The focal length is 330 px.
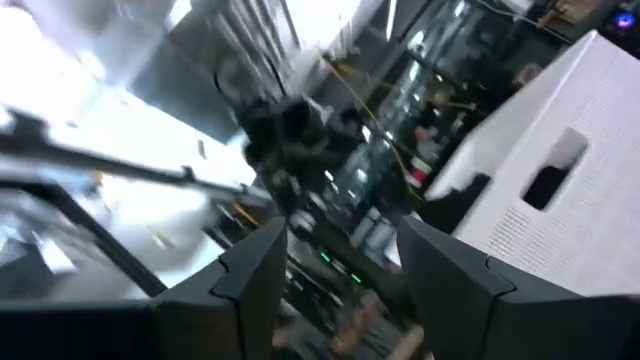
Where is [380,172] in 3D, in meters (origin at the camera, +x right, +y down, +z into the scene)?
(0.900, -0.118, 4.669)

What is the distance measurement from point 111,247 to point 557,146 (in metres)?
0.980

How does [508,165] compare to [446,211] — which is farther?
[446,211]

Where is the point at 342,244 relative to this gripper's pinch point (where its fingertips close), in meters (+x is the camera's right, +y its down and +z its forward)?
(0.048, 0.132, 0.657)

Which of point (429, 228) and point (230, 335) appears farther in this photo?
point (429, 228)

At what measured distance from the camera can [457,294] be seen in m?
0.070

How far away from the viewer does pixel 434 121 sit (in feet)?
15.209

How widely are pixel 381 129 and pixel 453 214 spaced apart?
14.420ft

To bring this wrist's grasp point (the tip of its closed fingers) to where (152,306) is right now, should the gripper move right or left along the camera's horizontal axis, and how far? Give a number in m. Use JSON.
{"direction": "left", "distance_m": 0.029}

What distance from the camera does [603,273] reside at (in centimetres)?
27.3

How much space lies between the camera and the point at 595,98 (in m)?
0.286

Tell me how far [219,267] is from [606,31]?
401.1cm

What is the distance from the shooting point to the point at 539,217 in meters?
0.281

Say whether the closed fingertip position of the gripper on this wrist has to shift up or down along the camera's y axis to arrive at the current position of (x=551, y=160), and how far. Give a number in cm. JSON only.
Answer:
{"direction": "up", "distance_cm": 3.7}

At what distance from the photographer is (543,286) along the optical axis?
0.199 ft

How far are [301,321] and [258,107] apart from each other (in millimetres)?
1860

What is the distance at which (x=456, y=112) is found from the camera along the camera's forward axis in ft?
15.086

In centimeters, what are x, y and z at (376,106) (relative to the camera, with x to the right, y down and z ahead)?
(85.7, -108.4, 473.8)

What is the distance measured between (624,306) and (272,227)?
0.254 ft

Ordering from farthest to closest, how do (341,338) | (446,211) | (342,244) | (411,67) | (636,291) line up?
(411,67) > (341,338) > (342,244) > (446,211) > (636,291)

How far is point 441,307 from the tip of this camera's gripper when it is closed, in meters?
0.039

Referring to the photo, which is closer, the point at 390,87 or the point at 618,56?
the point at 618,56

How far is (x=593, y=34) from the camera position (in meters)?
0.294

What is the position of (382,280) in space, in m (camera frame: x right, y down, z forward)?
(0.146, 0.225, 0.731)

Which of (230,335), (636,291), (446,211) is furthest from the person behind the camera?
(446,211)

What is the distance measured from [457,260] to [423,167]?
15.609 feet

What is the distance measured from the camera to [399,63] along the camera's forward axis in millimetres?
4717
